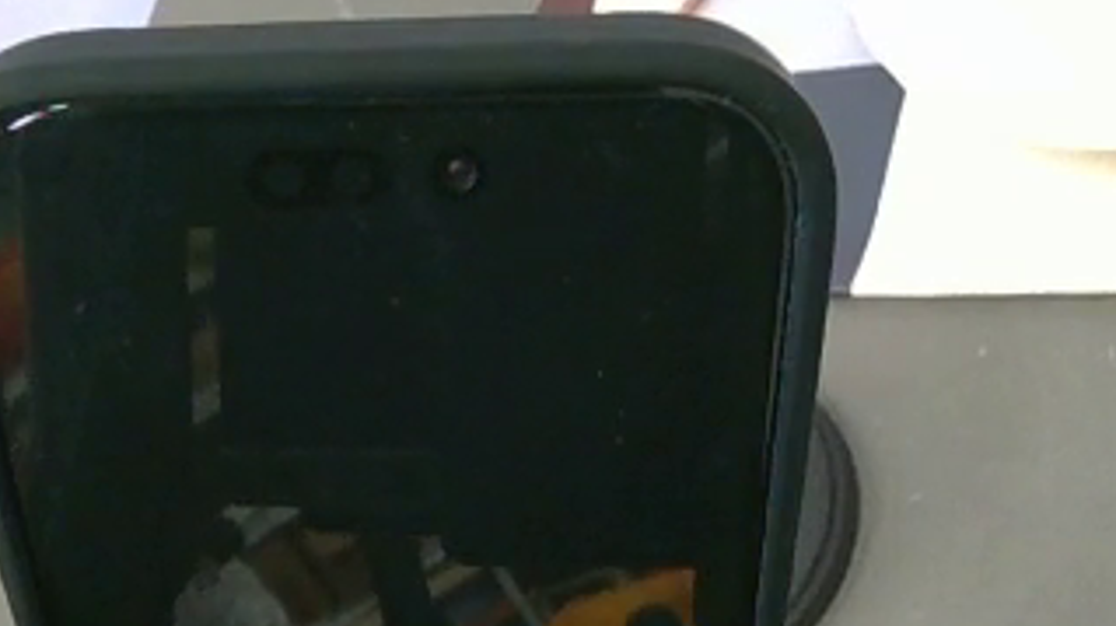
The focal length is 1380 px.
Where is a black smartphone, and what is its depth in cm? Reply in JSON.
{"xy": [376, 344], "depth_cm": 11.5}
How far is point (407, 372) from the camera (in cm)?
11.7
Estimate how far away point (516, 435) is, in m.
0.120
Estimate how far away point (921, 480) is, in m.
0.408
